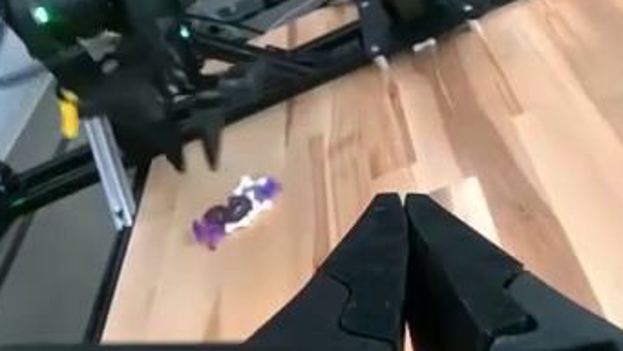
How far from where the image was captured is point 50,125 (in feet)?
10.604

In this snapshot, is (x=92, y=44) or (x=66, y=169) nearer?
(x=92, y=44)

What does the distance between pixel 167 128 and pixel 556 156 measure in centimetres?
35.6

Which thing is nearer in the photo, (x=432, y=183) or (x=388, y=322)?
(x=388, y=322)

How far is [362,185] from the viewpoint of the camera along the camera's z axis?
20.78 inches

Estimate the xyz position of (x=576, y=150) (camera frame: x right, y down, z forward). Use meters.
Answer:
(0.203, -0.019, 0.438)

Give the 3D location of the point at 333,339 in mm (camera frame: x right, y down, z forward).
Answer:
(2, 16, 59)

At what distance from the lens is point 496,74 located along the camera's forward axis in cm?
54.2

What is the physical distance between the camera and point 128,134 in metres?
0.712

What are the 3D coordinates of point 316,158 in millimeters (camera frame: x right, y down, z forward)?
(7, -18, 585)

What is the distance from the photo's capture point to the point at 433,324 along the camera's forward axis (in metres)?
0.082

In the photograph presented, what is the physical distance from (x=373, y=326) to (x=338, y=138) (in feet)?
1.741

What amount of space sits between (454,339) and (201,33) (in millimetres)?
610

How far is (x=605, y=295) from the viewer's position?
14.05 inches

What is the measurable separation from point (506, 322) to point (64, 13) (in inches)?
19.09

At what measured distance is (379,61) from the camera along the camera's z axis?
630mm

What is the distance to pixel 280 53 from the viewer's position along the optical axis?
65.8cm

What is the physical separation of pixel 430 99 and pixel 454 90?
24 mm

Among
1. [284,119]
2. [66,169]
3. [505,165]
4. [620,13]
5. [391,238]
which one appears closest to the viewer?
[391,238]

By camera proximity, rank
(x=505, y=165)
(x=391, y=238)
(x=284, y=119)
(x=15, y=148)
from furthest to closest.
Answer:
(x=15, y=148) > (x=284, y=119) > (x=505, y=165) > (x=391, y=238)

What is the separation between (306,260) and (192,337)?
0.110 meters

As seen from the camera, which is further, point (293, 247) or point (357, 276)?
point (293, 247)

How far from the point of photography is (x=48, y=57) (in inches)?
19.29
